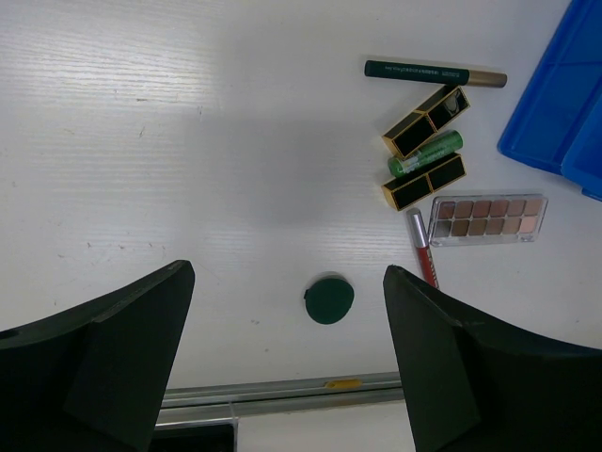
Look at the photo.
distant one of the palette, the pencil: the palette
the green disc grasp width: 55 millimeters
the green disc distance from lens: 385 millimeters
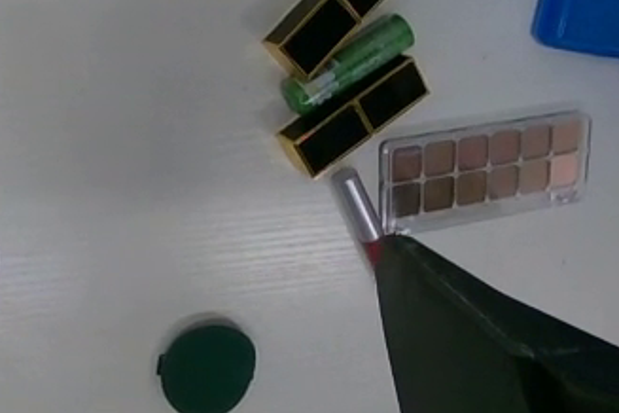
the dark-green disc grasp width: 54 millimeters
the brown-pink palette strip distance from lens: 409 millimeters
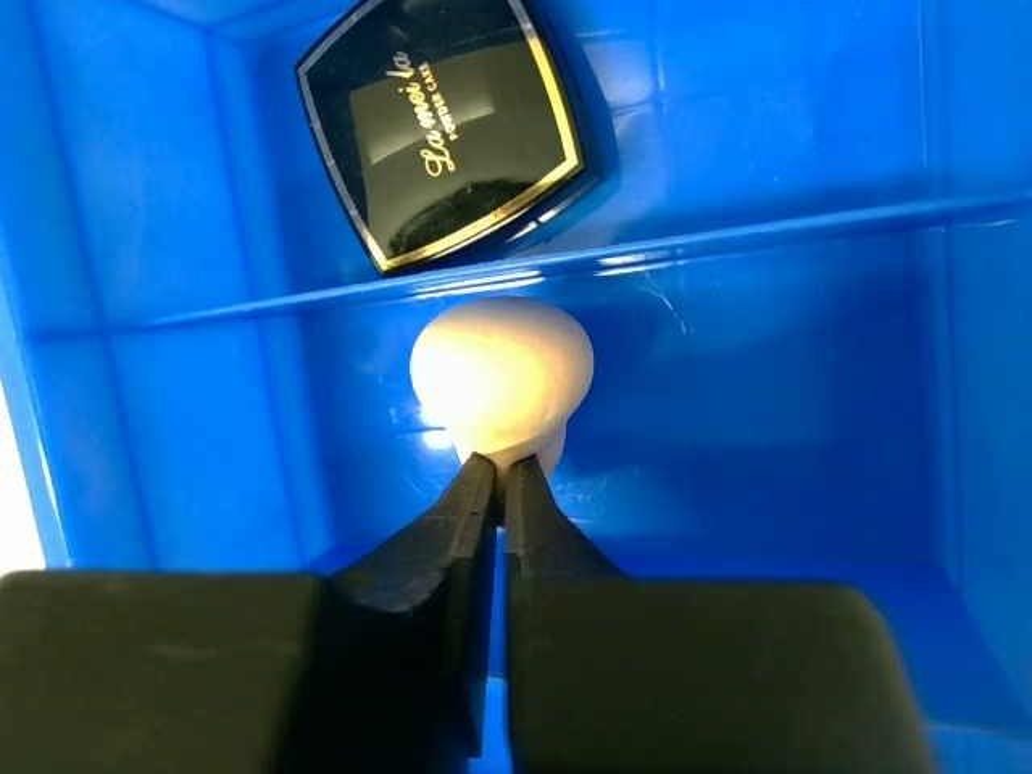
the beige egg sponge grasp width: 38 millimeters
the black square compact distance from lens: 148 millimeters
